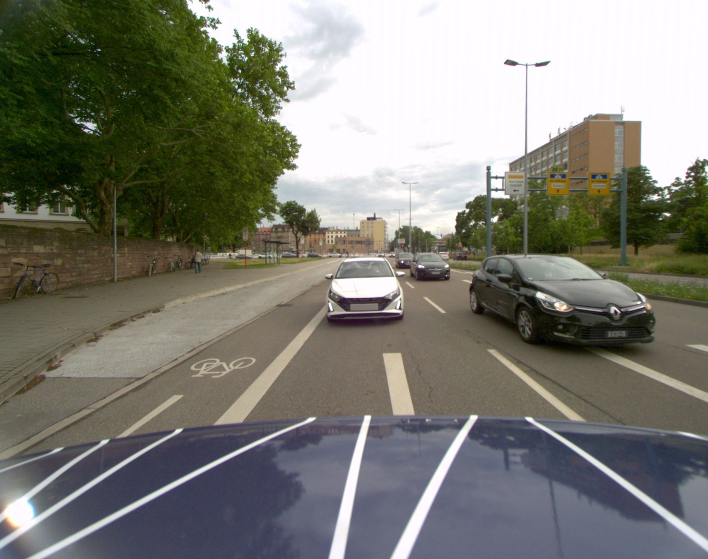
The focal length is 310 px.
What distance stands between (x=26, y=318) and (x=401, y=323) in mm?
8999

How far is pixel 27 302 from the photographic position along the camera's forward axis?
9.98 m

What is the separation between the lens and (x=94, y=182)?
12462 millimetres

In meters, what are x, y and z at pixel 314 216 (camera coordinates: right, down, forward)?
(-7.33, -12.35, 60.79)

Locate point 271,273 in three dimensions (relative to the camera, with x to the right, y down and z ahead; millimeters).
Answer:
(-5758, -443, 22772)

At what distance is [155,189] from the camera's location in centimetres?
2241

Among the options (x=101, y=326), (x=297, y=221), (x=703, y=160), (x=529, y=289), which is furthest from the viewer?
(x=297, y=221)

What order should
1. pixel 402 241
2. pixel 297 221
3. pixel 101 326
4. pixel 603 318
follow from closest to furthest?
pixel 603 318 → pixel 101 326 → pixel 297 221 → pixel 402 241

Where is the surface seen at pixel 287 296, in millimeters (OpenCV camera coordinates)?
(-2679, 676, 13140)

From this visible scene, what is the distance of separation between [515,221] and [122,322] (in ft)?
187

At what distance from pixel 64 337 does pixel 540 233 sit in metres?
58.0

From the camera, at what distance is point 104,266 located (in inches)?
579

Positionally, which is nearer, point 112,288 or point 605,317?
point 605,317

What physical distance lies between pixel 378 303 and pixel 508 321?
2518 millimetres

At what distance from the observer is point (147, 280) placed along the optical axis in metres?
17.0

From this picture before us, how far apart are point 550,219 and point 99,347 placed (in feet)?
193

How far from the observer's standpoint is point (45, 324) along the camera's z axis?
743 cm

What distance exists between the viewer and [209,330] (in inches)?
296

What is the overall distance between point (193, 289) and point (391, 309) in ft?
33.4

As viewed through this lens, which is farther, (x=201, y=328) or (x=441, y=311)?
(x=441, y=311)

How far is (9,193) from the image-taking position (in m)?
16.9

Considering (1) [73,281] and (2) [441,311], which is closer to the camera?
(2) [441,311]

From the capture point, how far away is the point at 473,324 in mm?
7031
